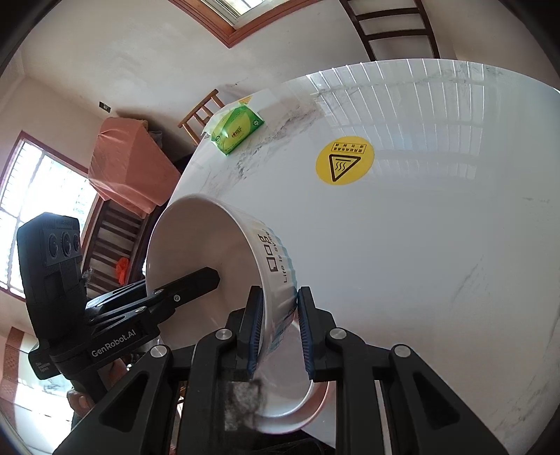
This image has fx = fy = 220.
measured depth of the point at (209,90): 1.24 metres.
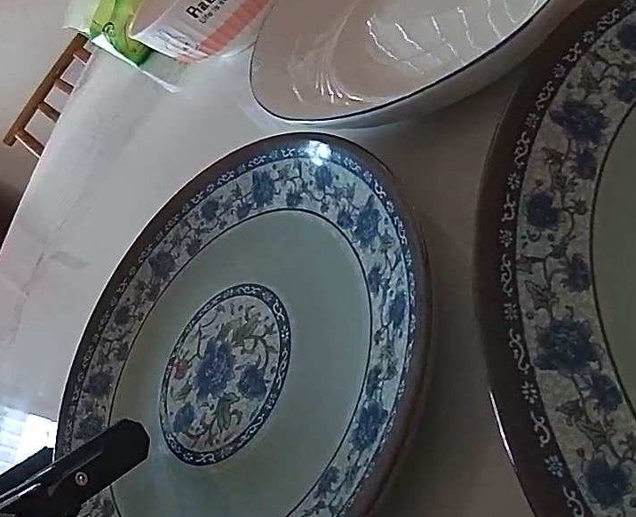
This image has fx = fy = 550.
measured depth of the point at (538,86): 0.14 metres.
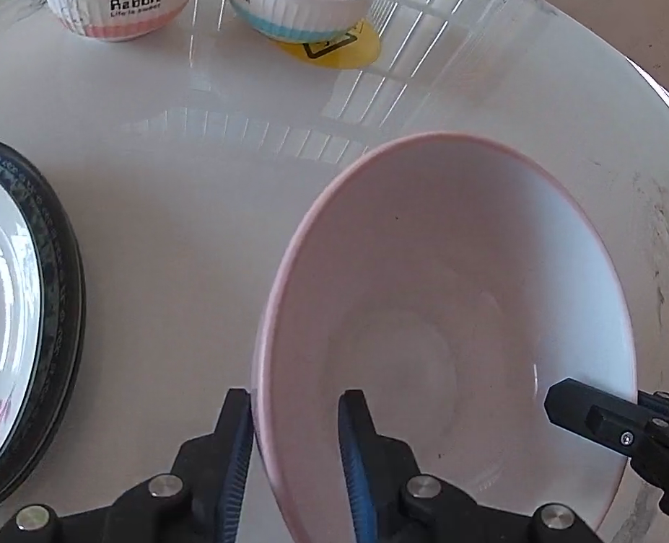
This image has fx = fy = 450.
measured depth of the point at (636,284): 0.32 metres.
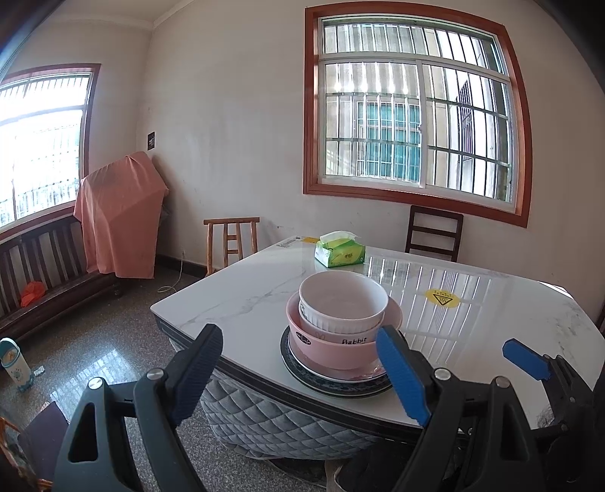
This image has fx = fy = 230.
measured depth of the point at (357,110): 1.30 metres.
